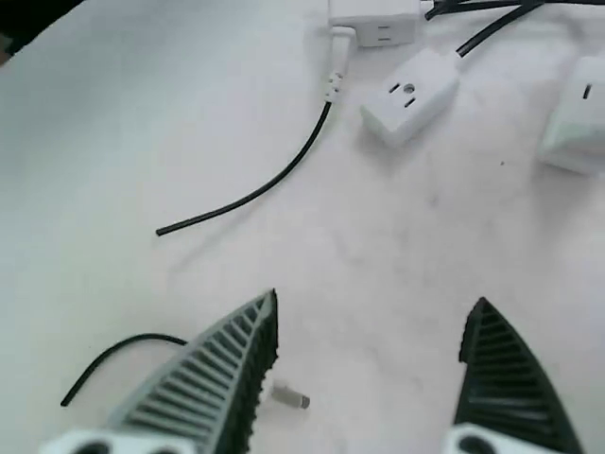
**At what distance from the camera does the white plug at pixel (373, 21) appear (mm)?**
about 229 mm

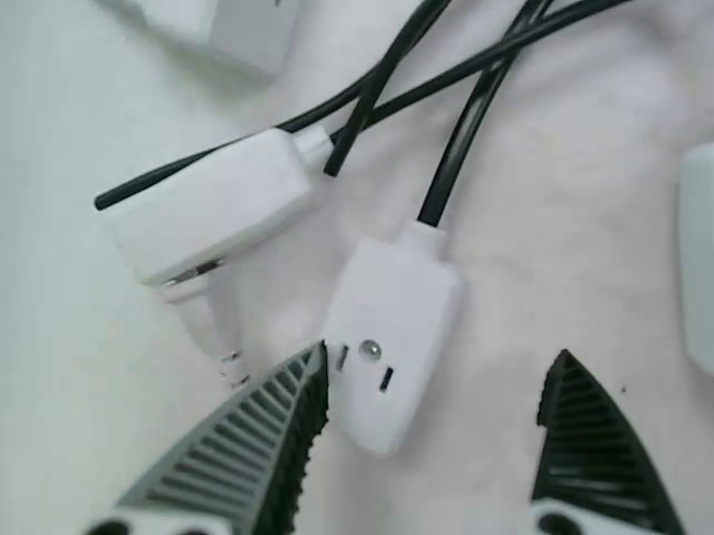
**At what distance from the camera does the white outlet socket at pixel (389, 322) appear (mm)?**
about 118 mm

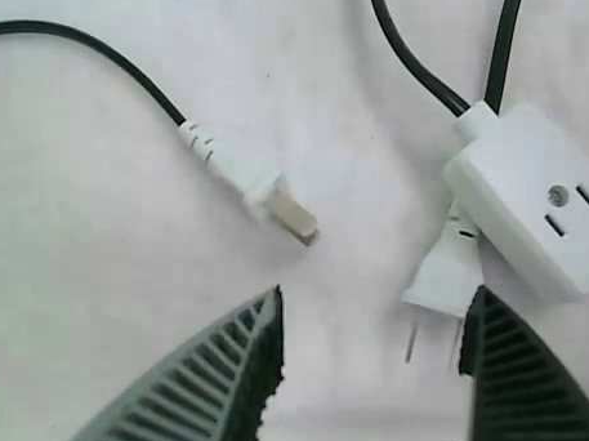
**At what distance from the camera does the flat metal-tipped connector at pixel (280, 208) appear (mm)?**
about 163 mm

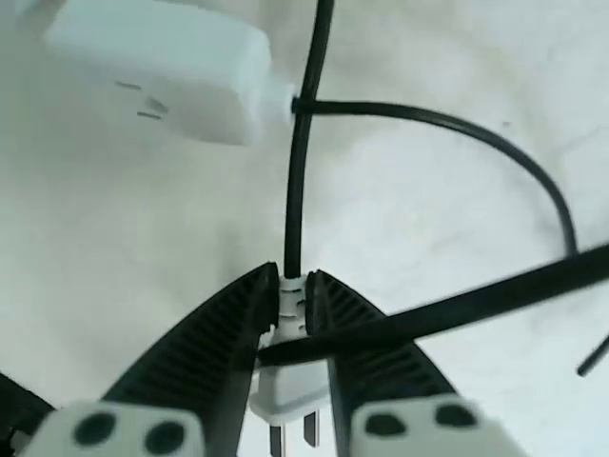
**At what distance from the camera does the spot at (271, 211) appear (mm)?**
about 151 mm

